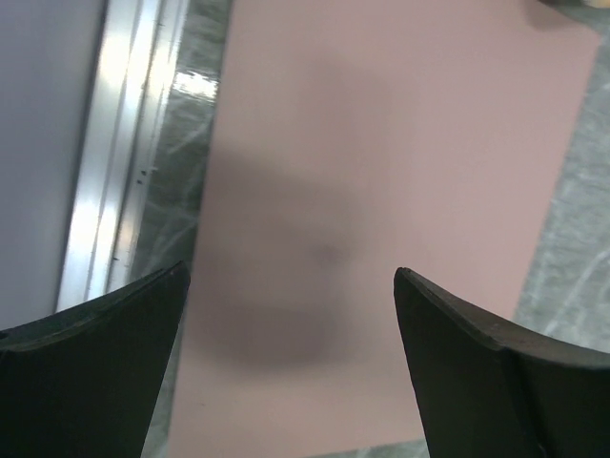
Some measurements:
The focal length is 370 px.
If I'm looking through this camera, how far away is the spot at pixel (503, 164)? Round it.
About 25 cm.
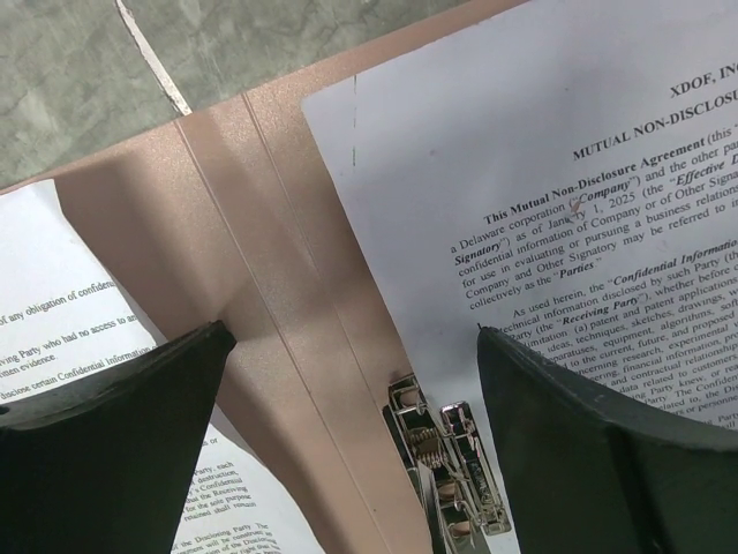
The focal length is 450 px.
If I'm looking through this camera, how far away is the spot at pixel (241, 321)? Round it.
About 15 cm.
